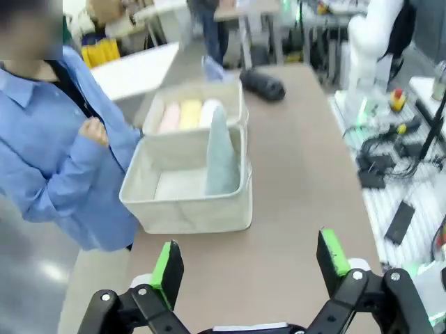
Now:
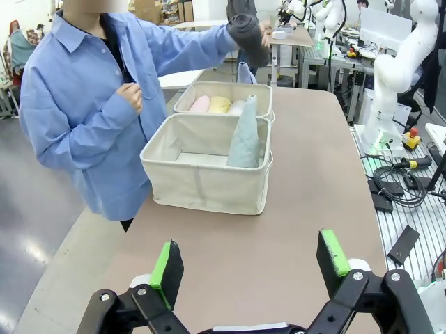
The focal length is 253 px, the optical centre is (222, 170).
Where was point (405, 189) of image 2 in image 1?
[397, 158]
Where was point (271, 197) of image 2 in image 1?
[258, 206]
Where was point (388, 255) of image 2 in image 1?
[385, 236]
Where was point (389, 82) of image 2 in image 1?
[364, 49]
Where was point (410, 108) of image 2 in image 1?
[391, 55]
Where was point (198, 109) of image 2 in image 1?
[168, 124]
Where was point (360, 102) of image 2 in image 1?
[339, 57]
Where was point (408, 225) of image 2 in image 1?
[402, 200]
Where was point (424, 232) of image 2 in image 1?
[420, 204]
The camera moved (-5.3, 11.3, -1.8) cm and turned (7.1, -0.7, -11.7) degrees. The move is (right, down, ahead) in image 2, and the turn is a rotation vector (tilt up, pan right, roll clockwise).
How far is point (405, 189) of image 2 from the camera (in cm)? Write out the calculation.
In image 1: (397, 158)
Lens distortion: too large to triangulate
Estimated depth ≈ 78.6 cm
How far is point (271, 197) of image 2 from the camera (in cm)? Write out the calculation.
In image 1: (258, 206)
Lens distortion: small
Without the rotation = (258, 206) rotated by (-7.1, 0.7, 11.7) degrees = (251, 246)
Shift in y = 246 - 197 = 49 px
Pixels from centre = 246 - 170 = 76 px
Depth = (focal length * move down - pixels from centre * move ahead) / shift = (253 * 11.3 - 76 * (-1.8)) / 49 = (2858.9 - (-136.8)) / 49 = 2995.7 / 49 = 61.1 cm
